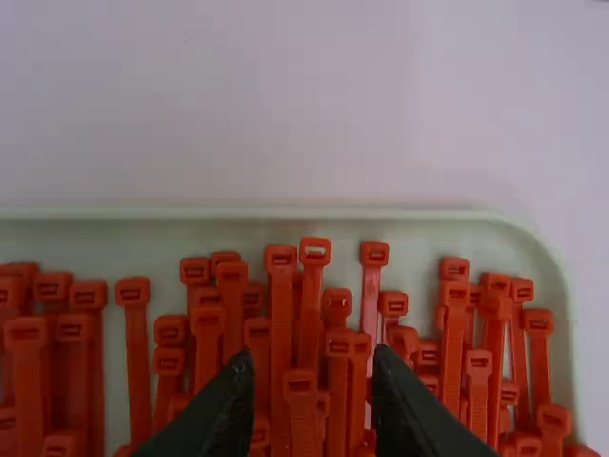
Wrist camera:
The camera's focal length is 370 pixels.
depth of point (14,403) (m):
0.104
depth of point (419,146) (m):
0.141
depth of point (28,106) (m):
0.119
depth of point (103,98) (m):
0.123
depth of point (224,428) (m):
0.065
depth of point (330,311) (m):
0.120
